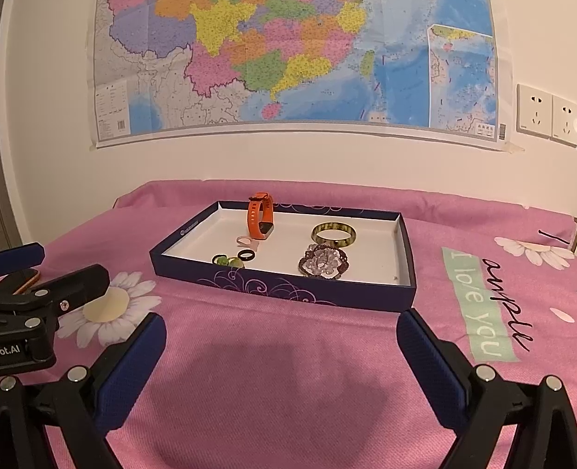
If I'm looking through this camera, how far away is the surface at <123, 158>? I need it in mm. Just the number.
608
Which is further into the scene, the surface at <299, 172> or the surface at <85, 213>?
surface at <85, 213>
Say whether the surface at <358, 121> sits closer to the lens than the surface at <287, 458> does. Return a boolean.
False
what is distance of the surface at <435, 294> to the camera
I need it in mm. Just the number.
275
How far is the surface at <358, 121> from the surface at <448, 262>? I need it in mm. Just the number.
272
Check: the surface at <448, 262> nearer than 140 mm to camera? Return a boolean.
False
